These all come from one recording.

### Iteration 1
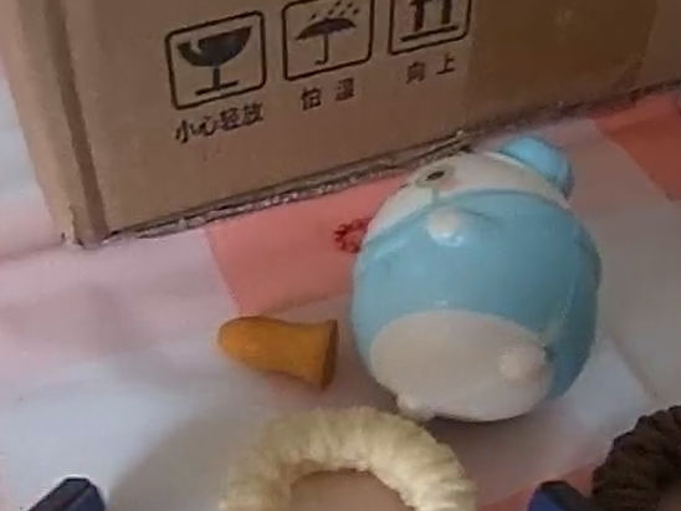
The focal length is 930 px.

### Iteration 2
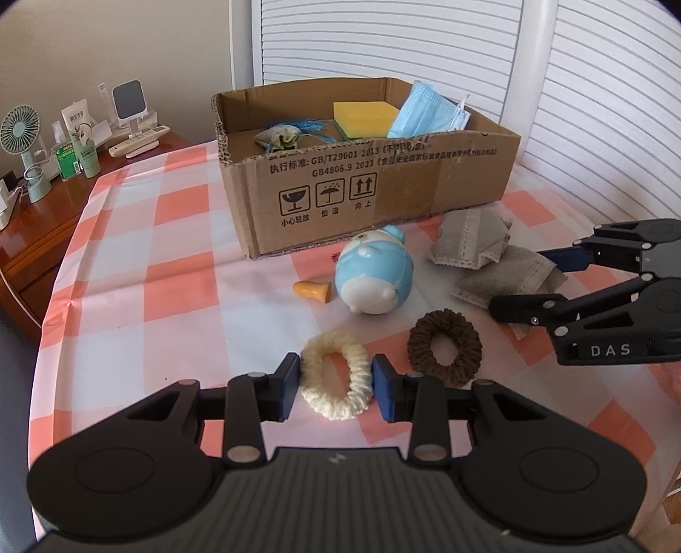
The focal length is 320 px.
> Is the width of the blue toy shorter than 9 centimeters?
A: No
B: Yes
B
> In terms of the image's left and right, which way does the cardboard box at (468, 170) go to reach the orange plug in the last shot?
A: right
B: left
B
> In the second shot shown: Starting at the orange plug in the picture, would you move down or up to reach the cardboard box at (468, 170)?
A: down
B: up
B
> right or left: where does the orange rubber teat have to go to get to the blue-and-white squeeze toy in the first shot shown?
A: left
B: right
B
